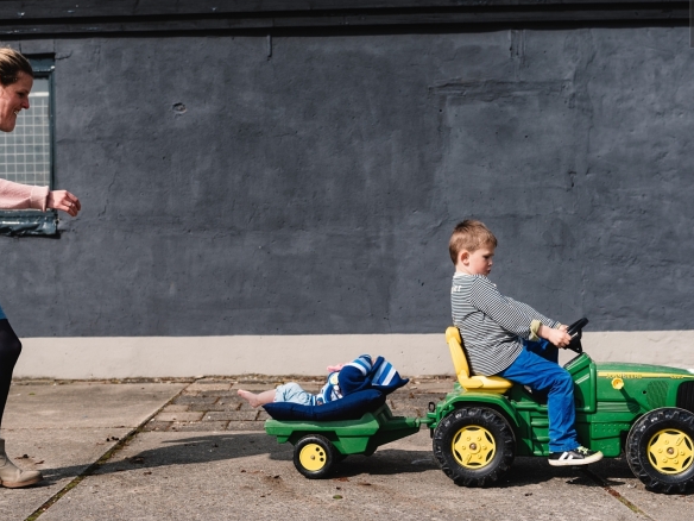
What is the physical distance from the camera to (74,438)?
5802mm

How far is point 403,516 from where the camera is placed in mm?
4026

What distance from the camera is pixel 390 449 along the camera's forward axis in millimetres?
5565

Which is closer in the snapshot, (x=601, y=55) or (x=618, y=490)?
(x=618, y=490)

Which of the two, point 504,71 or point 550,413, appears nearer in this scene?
point 550,413

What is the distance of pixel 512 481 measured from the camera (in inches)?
185

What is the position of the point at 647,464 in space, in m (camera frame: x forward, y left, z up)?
(4.41, -1.42, -0.96)

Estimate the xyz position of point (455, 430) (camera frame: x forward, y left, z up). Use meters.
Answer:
(4.56, -0.53, -0.83)

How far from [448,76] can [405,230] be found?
1.42 metres

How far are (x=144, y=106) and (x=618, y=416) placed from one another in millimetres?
5433

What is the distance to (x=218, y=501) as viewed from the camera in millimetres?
4313

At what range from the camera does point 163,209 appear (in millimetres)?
8427

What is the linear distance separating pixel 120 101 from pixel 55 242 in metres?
1.40

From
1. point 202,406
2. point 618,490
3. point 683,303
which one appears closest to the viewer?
point 618,490

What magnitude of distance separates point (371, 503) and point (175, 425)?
7.70 ft

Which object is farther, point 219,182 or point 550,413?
point 219,182

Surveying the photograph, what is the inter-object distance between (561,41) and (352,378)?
4.74 meters

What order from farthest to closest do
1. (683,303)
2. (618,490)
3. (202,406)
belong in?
(683,303), (202,406), (618,490)

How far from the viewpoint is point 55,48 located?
8.48m

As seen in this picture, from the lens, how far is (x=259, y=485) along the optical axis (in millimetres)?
4609

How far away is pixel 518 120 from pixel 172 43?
3184 millimetres

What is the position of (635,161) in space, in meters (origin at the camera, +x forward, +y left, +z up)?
(8.26, -2.56, 0.88)

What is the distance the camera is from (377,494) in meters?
4.44
